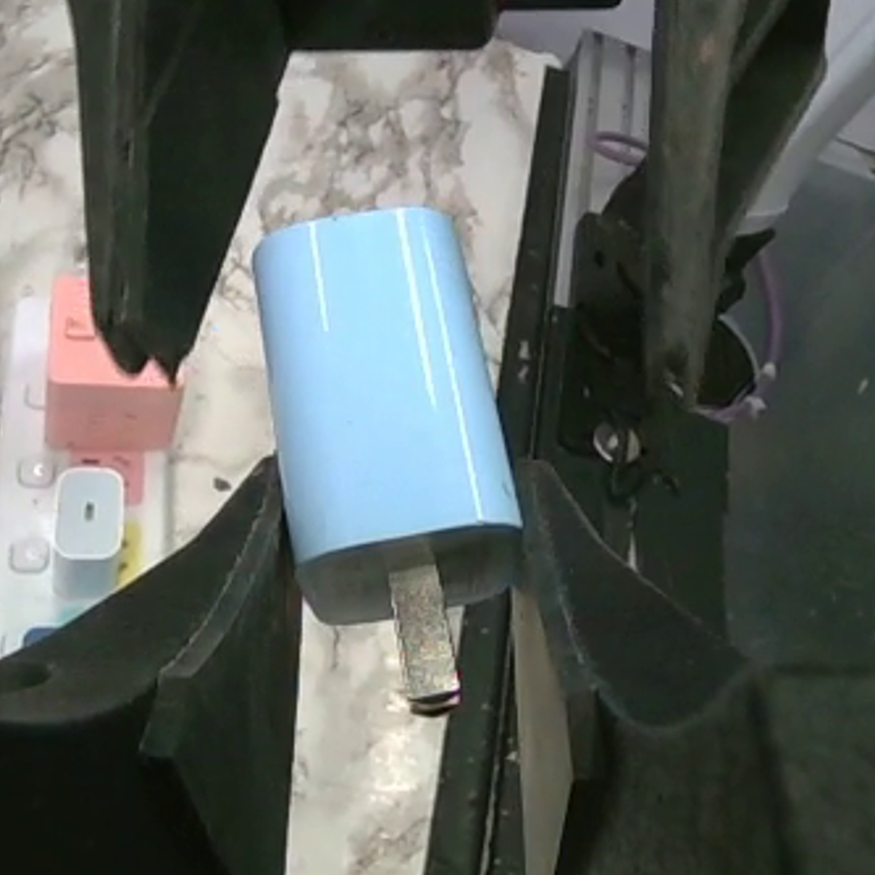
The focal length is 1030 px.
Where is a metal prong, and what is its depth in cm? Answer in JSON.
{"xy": [419, 605], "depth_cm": 11.9}
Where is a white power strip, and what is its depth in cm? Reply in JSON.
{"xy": [22, 605], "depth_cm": 44.5}
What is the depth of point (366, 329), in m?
0.12
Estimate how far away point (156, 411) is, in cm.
47.4
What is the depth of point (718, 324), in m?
0.72
